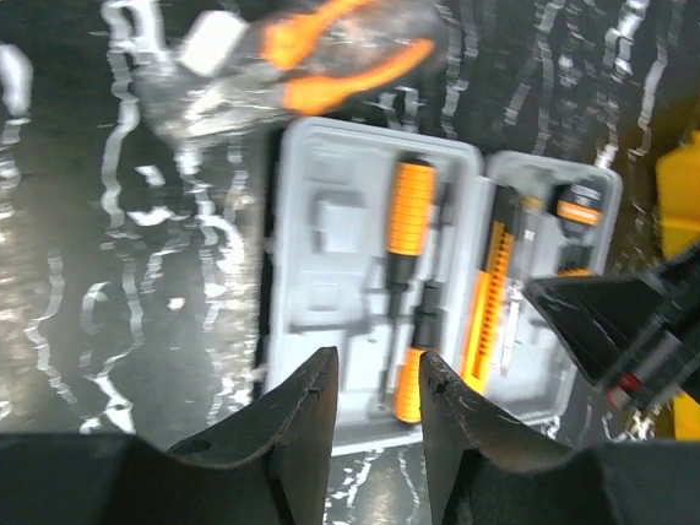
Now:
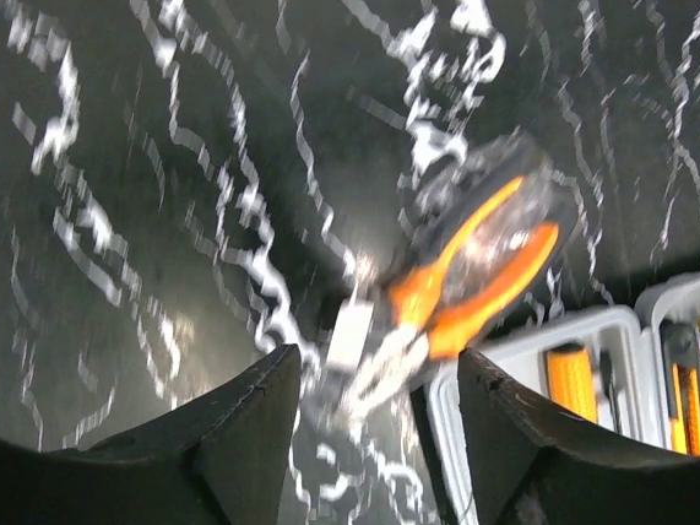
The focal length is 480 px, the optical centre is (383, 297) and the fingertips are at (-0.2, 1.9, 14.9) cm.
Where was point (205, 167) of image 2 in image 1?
out of view
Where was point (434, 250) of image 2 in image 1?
[315, 3]
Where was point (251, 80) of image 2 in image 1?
out of view
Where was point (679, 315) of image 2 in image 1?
[510, 180]
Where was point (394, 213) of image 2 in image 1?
out of view
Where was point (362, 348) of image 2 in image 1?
[217, 69]
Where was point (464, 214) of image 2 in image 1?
out of view
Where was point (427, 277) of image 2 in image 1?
[301, 22]
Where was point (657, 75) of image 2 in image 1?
out of view
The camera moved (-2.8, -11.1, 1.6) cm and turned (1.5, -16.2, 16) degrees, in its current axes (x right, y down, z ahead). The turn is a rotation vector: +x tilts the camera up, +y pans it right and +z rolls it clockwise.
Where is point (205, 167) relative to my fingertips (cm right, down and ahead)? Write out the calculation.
Same point in image 1: out of view, so can't triangulate
Estimated depth ≈ 21.1 cm
Right of the camera = (x - centre x) * depth / focal length = (205 - 383) * 21.1 / 480 = -7.8 cm
Down from the camera = (y - centre y) * depth / focal length = (167 - 297) * 21.1 / 480 = -5.7 cm
Offset = (right, down, depth) - fingertips = (-7.8, -5.7, 21.1) - (-0.2, 1.9, 14.9) = (-7.6, -7.6, 6.2) cm
Would closing now pinch that exact spot? no
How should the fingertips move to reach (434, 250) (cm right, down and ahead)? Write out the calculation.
Same point in image 1: (315, 3)
Lens distortion: small
Without the rotation = (315, 3) rotated by (-1.5, 16.2, -16) degrees = (376, 37)
Shift in y = 37 - 250 = -213 px
Pixels from centre = 37 - 297 = -260 px
Depth = (focal length * move down - pixels from centre * move ahead) / shift = (480 * (-11.1) - (-260) * 1.6) / (-213) = (-5328 - (-416)) / (-213) = -4912 / (-213) = 23.1 cm
Right of the camera = (x - centre x) * depth / focal length = (434 - 383) * 23.1 / 480 = 2.5 cm
Down from the camera = (y - centre y) * depth / focal length = (250 - 297) * 23.1 / 480 = -2.3 cm
Offset = (right, down, depth) - fingertips = (2.5, -2.3, 23.1) - (-0.2, 1.9, 14.9) = (2.7, -4.2, 8.2) cm
Would closing now pinch that exact spot? no
